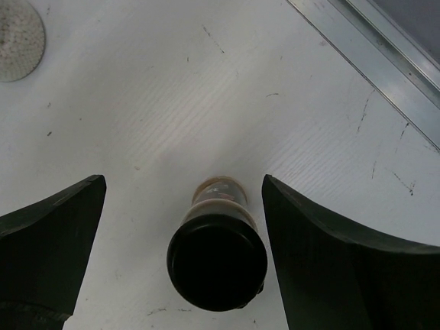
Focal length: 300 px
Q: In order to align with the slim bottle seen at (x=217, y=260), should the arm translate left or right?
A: right
